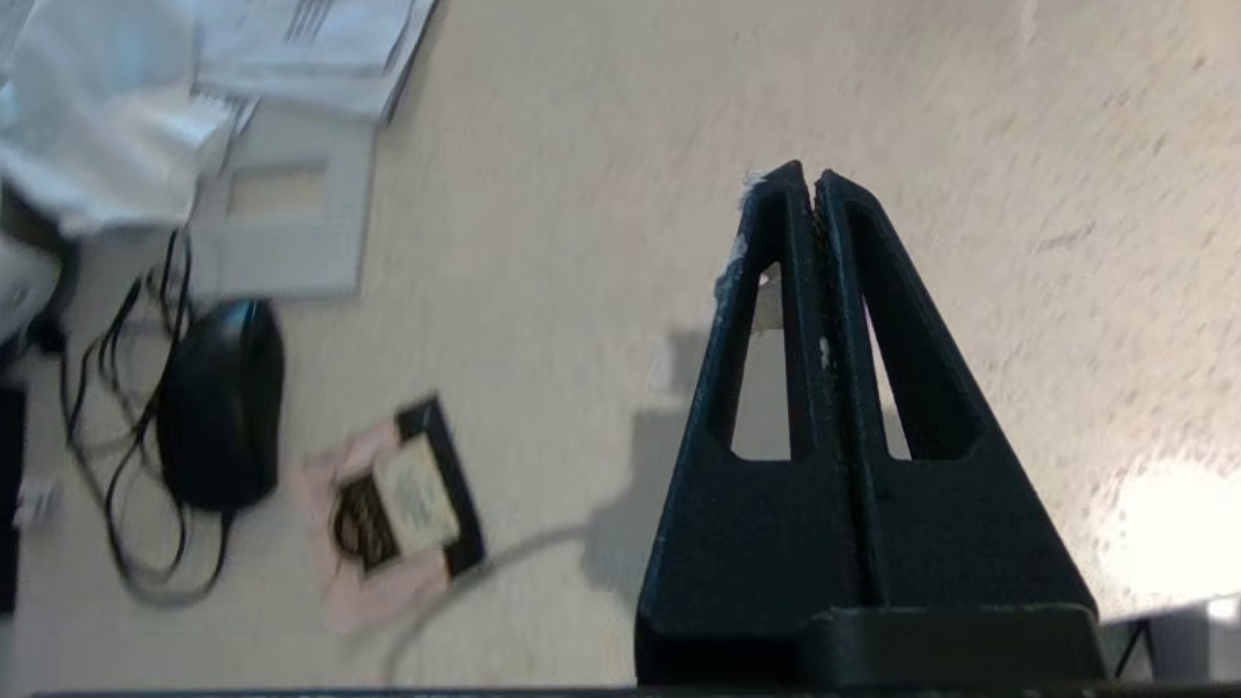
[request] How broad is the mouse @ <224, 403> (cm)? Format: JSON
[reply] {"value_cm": 6.8}
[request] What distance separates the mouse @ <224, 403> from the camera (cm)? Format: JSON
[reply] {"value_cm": 46.3}
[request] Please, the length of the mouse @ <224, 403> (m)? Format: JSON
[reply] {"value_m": 0.117}
